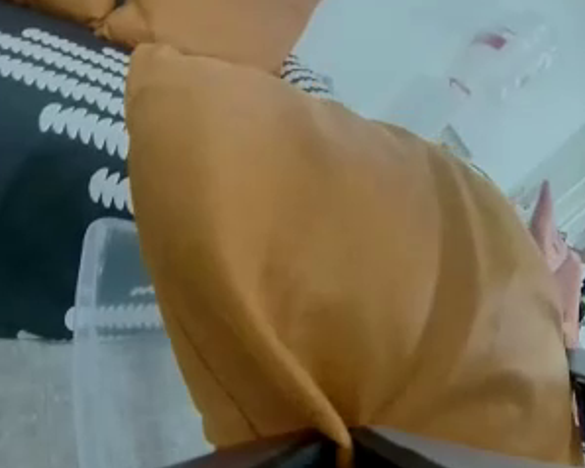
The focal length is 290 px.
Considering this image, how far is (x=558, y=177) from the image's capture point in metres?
2.260

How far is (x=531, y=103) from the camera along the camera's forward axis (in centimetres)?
130.3

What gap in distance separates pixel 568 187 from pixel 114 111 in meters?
3.909

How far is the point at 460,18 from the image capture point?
92.5cm

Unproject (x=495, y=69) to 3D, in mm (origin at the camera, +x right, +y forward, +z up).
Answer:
(726, 899, 649)

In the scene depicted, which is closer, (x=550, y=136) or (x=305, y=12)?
(x=305, y=12)

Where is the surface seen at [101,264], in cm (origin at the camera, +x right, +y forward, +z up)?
(-23.9, 34.4, -3.1)

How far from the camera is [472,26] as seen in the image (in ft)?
3.130

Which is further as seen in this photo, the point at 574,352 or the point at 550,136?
the point at 550,136

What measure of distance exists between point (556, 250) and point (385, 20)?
1.125 m

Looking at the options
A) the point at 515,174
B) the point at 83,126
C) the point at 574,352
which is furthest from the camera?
the point at 515,174

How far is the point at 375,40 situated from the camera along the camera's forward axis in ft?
3.129

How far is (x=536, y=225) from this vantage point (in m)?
0.788

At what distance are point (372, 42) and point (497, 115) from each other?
59.2 centimetres

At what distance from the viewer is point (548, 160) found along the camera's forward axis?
2004mm

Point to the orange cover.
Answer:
(348,467)

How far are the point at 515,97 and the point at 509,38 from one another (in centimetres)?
24.2

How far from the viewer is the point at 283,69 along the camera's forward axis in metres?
0.680
